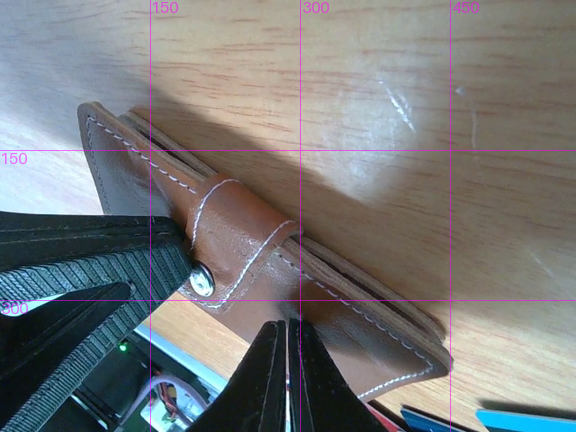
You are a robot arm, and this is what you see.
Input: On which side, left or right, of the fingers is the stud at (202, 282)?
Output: left
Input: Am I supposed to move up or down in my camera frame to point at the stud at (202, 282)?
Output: up
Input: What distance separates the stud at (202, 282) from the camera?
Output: 0.099 m
